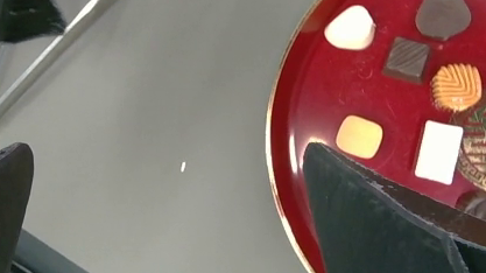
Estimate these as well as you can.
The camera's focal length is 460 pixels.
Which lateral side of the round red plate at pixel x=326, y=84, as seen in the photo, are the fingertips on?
left

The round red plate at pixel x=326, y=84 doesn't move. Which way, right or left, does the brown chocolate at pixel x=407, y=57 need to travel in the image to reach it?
left

